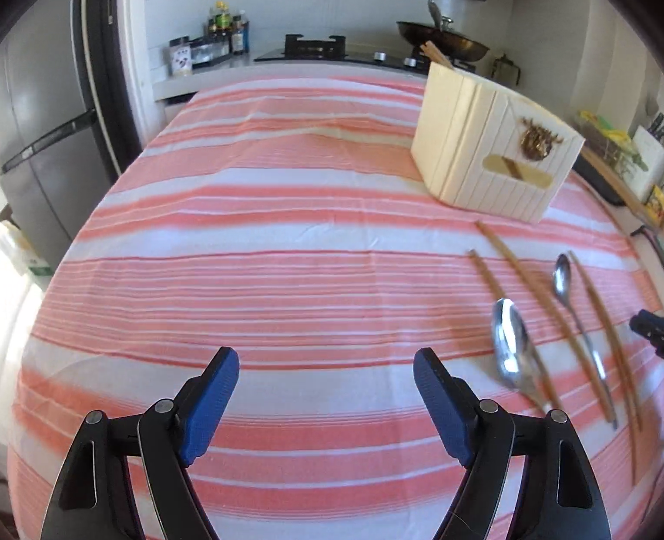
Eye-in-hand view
[INFO] point (379,345) camera distance: 14.6 cm
[INFO] point (200,450) camera distance: 6.2 cm
[INFO] point (518,116) camera distance: 15.5 cm
[INFO] point (160,241) camera distance: 18.2 cm
[INFO] point (446,115) camera distance: 20.2 cm
